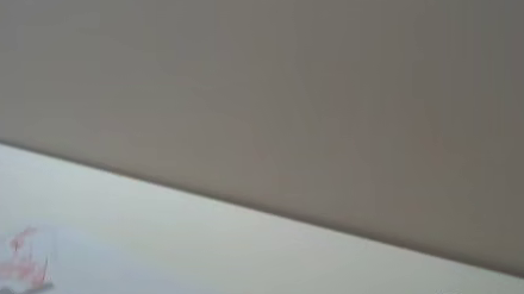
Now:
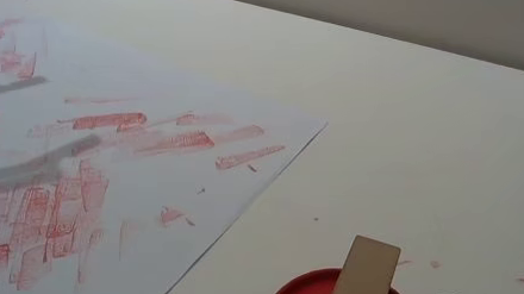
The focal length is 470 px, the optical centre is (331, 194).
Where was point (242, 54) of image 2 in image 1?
[210, 253]
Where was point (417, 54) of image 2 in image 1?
[352, 246]
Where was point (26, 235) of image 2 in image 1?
out of view
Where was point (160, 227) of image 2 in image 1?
out of view
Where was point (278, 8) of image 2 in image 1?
[244, 205]
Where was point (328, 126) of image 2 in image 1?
out of view
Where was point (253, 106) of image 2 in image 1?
out of view
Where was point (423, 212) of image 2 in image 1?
out of view
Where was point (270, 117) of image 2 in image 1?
out of view
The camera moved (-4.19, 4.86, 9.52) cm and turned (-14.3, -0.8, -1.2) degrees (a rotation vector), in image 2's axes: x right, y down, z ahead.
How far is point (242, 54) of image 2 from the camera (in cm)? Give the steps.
Match in image 1: (210, 253)
Lens distortion: small
Corrected for the turn = (210, 253) rotated by (14.3, 0.8, 1.2) degrees = (217, 133)
Parallax in y = 133 − 54 = 79 px
Pixels from centre = 133 − 194 = -61 px
Depth = (focal length × move down − pixels from centre × move ahead) / parallax = (470 × 4.86 − (-61) × 9.52) / 79 = (2284.2 − (-580.72)) / 79 = 2864.92 / 79 = 36.3 cm
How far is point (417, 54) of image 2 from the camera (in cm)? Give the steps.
Match in image 1: (352, 246)
Lens distortion: small
Corrected for the turn = (352, 246) rotated by (14.3, 0.8, 1.2) degrees = (359, 129)
Parallax in y = 129 − 54 = 75 px
Pixels from centre = 129 − 194 = -65 px
Depth = (focal length × move down − pixels from centre × move ahead) / parallax = (470 × 4.86 − (-65) × 9.52) / 75 = (2284.2 − (-618.8)) / 75 = 2903 / 75 = 38.7 cm
